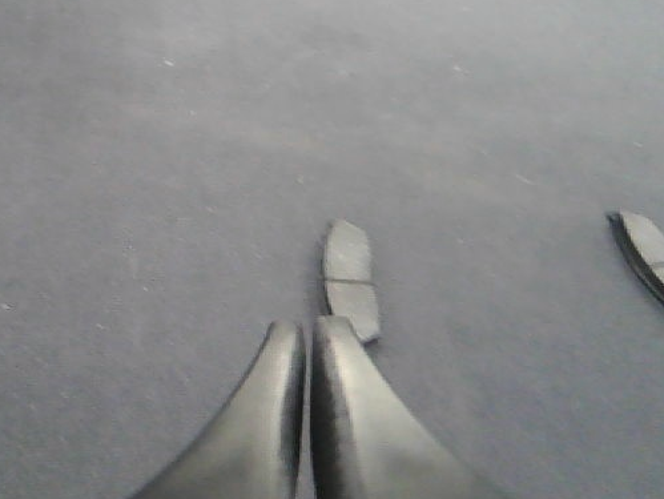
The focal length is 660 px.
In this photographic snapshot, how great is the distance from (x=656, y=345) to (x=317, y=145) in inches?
11.12

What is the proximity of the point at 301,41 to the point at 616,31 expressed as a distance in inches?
15.01

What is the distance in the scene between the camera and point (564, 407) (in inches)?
16.59

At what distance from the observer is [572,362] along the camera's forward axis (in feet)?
1.453

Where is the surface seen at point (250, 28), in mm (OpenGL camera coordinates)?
(-78, 211, -612)

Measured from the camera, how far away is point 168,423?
36.2 centimetres

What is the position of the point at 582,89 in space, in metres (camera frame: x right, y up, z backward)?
(0.248, 0.159, -0.654)

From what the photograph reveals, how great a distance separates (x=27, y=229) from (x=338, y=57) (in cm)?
32.5

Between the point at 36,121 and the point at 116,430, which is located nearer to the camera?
the point at 116,430

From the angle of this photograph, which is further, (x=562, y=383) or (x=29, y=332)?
(x=562, y=383)

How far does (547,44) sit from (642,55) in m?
0.112

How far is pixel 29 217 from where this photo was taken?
16.73 inches

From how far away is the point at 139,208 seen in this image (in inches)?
17.65

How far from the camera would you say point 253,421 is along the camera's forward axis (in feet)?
0.275

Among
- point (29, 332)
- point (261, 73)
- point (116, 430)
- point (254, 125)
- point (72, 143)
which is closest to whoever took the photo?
point (116, 430)

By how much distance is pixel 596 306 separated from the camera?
1.568 feet

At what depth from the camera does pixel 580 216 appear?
53.5cm

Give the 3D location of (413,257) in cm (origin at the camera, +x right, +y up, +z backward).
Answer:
(5.8, -0.5, -47.1)

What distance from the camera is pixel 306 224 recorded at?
1.541 ft

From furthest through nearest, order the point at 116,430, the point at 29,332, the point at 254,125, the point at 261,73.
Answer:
1. the point at 261,73
2. the point at 254,125
3. the point at 29,332
4. the point at 116,430

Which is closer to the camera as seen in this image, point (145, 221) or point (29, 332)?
point (29, 332)

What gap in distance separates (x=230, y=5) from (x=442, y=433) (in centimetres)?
45.0

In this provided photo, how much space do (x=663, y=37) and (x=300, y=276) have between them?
1.894ft
